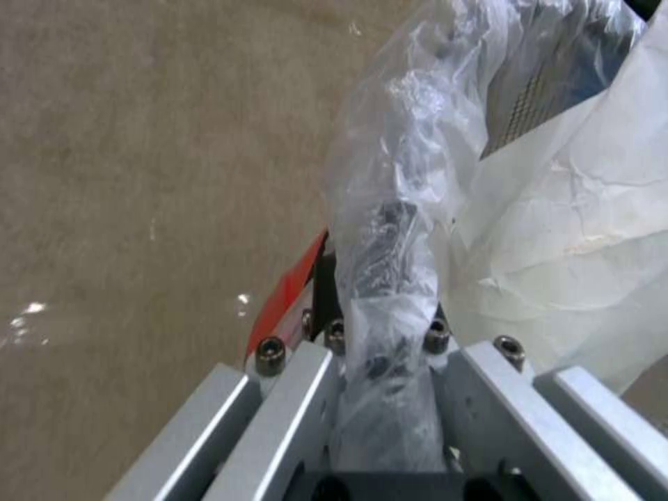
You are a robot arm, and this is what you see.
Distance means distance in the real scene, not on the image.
How far does point (245, 284) sit from point (201, 243)? Round it.
3in
closer to camera: point (245, 284) or point (324, 65)?
point (245, 284)
how far between point (112, 384) and point (324, 65)
Round it.
25in
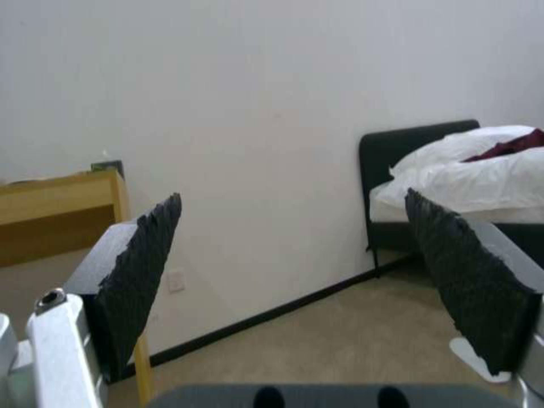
How far does point (520, 206) sit from point (34, 96)? Round it.
83in
closer to camera: point (525, 58) or point (307, 208)?
point (307, 208)
how far between point (525, 58) and point (114, 80)
Round it.
137in
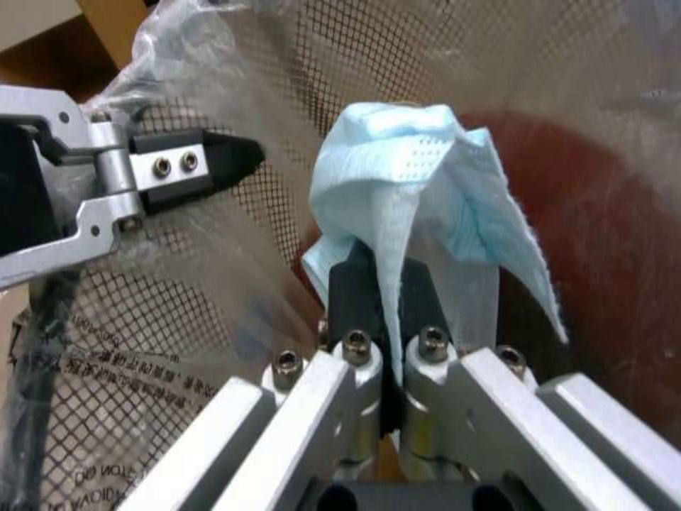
How far does point (341, 272) sit from point (50, 69)? Round it.
65in
closer to camera: point (50, 69) or point (341, 272)?
point (341, 272)
how far between point (342, 271) and point (125, 25)
Round it.
56in
